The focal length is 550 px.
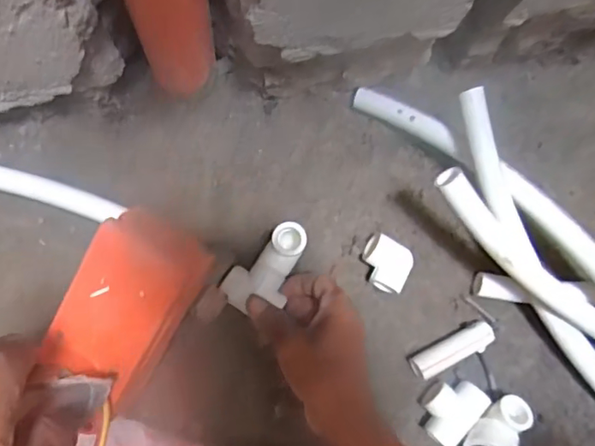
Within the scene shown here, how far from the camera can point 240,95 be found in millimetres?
505

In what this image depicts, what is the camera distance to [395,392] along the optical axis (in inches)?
19.05

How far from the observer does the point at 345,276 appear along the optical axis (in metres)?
0.50

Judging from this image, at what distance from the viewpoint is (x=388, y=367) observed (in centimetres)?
48.7

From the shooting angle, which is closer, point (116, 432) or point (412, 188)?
point (116, 432)

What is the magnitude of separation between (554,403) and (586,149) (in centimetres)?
23.3

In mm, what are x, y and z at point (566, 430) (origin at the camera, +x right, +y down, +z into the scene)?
(228, 177, 497)

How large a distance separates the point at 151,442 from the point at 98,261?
26.2cm

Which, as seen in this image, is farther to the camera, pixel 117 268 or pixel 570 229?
pixel 570 229

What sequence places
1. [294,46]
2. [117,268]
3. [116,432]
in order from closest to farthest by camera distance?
[117,268] < [294,46] < [116,432]

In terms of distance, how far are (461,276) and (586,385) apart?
136 mm

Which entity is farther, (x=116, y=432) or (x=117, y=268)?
(x=116, y=432)

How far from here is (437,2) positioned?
0.37m

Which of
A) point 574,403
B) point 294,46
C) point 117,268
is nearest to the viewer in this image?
point 117,268

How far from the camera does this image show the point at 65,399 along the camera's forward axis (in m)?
0.24

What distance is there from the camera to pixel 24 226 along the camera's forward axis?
19.31 inches

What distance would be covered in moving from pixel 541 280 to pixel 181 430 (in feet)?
1.04

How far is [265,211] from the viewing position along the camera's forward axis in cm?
49.7

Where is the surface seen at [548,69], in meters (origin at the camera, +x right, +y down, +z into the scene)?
(0.229, -0.141, 0.532)

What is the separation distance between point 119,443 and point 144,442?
21mm

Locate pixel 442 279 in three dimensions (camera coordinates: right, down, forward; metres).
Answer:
(0.127, 0.050, 0.504)

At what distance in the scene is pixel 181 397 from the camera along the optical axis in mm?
478

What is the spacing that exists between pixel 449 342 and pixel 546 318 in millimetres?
79
